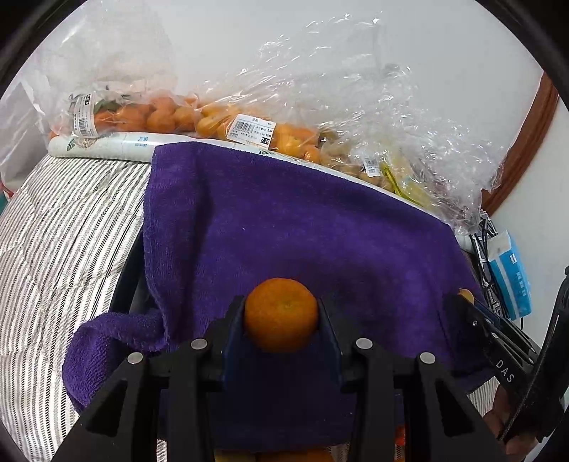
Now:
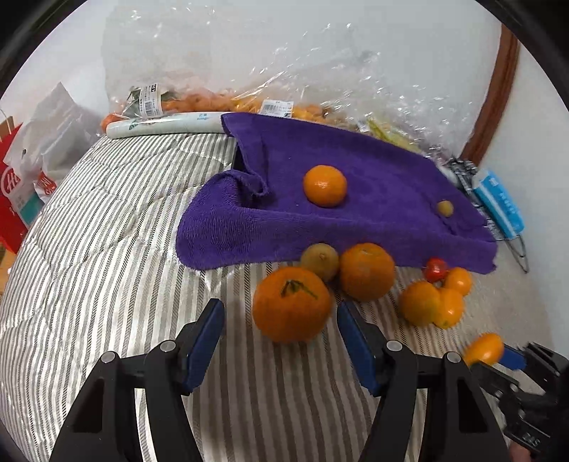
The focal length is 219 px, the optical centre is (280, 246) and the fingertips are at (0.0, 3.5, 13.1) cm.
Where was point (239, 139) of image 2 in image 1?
[150, 215]
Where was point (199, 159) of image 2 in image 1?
[121, 215]
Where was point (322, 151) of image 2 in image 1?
[299, 212]
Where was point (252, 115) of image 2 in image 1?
[202, 147]
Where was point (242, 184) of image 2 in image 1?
[120, 342]
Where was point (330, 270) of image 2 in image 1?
out of view
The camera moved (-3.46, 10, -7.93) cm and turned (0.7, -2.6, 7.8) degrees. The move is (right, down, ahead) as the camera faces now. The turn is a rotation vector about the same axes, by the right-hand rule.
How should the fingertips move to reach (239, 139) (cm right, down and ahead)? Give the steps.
Match in image 1: (150, 215)
Lens distortion: too large to triangulate
Depth ≈ 19.7 cm
Right of the camera ≈ -4.1 cm
Down from the camera ≈ -10.7 cm
Offset = (right, down, depth) − fingertips = (-4.1, -10.7, 19.7) − (0.0, 3.5, 13.1) = (-4.1, -14.2, 6.6) cm
Between the fingers? no
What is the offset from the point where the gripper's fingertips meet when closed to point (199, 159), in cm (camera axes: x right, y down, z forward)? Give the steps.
Match in image 1: (121, 215)
Lens distortion: too large to triangulate
Depth ≈ 23.2 cm
Right of the camera ≈ -9.6 cm
Down from the camera ≈ -10.3 cm
Offset = (right, down, depth) − fingertips = (-9.6, -10.3, 23.2) − (0.0, 3.5, 13.1) = (-9.6, -13.8, 10.1) cm
Between the fingers? no
